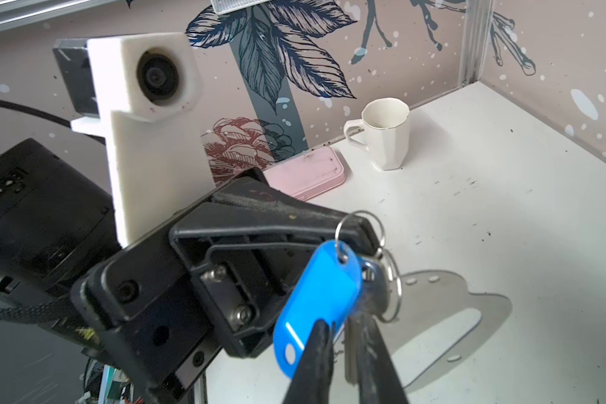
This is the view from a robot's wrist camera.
How far is the mug at (384, 135) in front of your fingers, counting only the gripper's forward direction (millimeters)? Digits only.
423
How far sideways must you move the gripper to be aligned with the mug at (384, 135) (millimeters)?
right by 74
